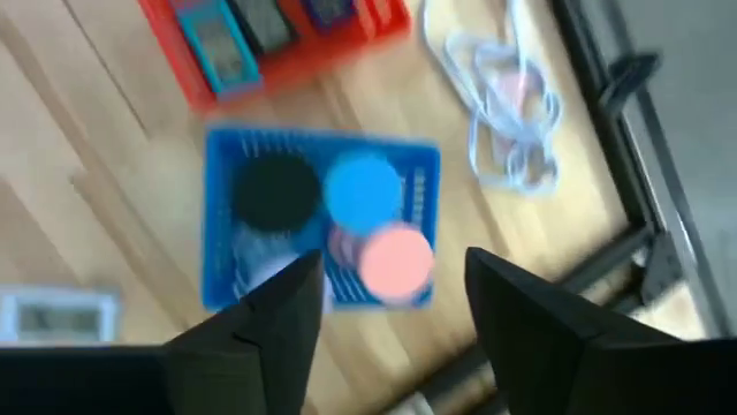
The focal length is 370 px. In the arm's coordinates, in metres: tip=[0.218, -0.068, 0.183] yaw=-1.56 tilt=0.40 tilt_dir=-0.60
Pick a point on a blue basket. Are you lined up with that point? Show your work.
Blue basket: pixel (236, 143)
Going straight down, the gripper lands at: (345, 232)
Gap right in the image ≈ -0.059 m
Gap up in the image ≈ 0.051 m
Image right, in the arm's axes = (cos(yaw), sin(yaw)) = (cos(-1.56), sin(-1.56)) = (0.011, -1.000)
Image up, in the arm's axes = (-sin(yaw), cos(yaw)) = (1.000, 0.011)
Move = gap right · image right + gap up · image up = -0.059 · (0.011, -1.000) + 0.051 · (1.000, 0.011) = (0.050, 0.060) m
Goal = tip + move = (0.218, -0.068) + (0.050, 0.060) = (0.268, -0.008) m
Length of the move = √(0.050² + 0.060²) = 0.078 m
Lined up (within 0.02 m)? 0.078 ≥ 0.02, so no
